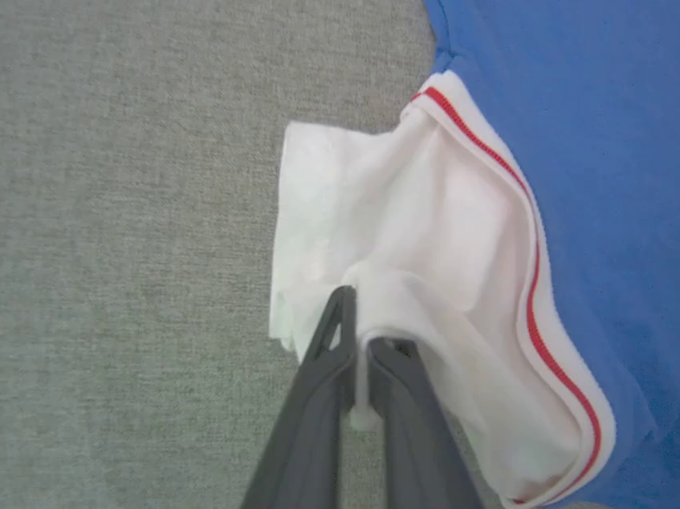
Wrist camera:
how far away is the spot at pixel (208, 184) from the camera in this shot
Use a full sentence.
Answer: From the lens, the spot at pixel (208, 184) is about 12.7 cm away.
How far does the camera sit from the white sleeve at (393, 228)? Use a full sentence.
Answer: The distance from the camera to the white sleeve at (393, 228) is 11.8 cm.
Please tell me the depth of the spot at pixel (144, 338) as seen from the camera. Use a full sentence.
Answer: The z-distance from the camera to the spot at pixel (144, 338) is 12.1 cm.
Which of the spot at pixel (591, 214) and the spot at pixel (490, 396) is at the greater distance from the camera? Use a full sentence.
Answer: Comparing how far the spot at pixel (591, 214) and the spot at pixel (490, 396) are from the camera, the farther is the spot at pixel (591, 214).
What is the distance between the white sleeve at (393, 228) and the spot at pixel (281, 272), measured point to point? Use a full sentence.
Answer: The real-world distance between the white sleeve at (393, 228) and the spot at pixel (281, 272) is approximately 3.6 cm.
